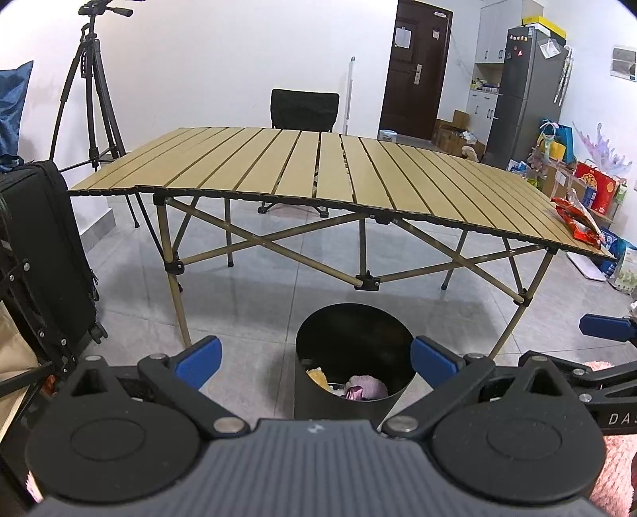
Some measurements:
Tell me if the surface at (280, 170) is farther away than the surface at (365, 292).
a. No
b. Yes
a
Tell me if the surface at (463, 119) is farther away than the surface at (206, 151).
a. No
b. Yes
b
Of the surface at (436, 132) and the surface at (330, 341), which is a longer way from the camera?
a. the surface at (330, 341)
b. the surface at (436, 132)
b
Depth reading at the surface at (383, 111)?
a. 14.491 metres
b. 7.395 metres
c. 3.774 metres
c
